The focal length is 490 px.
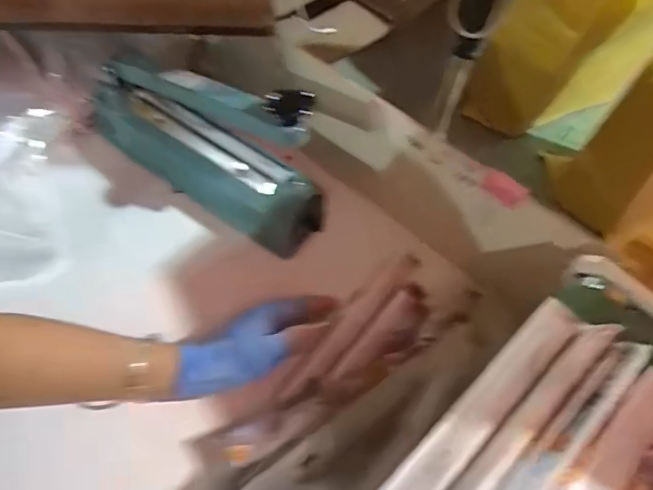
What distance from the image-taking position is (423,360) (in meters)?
0.476

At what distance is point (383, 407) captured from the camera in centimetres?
45.5

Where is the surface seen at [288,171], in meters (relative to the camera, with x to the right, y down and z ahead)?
(-0.042, -0.080, 0.530)

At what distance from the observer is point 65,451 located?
17.89 inches

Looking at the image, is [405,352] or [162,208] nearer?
[405,352]

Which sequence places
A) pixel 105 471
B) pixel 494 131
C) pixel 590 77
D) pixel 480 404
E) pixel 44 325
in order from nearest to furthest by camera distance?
pixel 480 404
pixel 44 325
pixel 105 471
pixel 590 77
pixel 494 131

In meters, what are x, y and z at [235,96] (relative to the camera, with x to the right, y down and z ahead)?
(-0.091, -0.147, 0.487)

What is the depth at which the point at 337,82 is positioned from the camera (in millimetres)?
553

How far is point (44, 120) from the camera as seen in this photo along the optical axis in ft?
1.946

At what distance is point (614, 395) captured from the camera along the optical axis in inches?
13.51

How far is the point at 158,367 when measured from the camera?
1.376 feet

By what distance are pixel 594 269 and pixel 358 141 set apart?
28.3 centimetres

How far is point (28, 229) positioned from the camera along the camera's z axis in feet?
1.781

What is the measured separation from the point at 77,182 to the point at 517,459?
54.3 cm

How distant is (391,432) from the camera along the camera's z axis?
0.444 meters

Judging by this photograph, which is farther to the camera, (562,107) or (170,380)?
(562,107)

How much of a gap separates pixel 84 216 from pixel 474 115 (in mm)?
1219

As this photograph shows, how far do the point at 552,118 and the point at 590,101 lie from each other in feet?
0.335

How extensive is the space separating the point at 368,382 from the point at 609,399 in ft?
0.654

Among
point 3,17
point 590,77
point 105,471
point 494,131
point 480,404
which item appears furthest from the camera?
point 494,131

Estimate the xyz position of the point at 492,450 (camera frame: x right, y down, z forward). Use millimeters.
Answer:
(106, 132, 321)

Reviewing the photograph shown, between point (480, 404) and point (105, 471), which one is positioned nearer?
point (480, 404)

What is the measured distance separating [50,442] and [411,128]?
471 millimetres
